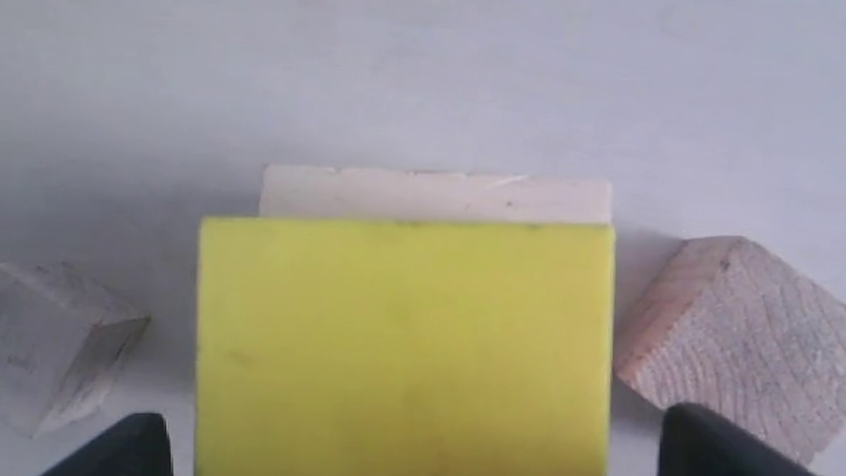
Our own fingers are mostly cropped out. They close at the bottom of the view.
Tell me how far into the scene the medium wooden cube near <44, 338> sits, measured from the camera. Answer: 8 inches
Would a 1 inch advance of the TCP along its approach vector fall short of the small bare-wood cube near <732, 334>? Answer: yes
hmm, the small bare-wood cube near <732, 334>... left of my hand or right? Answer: right
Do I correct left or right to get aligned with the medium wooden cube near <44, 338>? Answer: left
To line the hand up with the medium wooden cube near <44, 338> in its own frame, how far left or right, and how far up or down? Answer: 4 inches left / 1 inch down
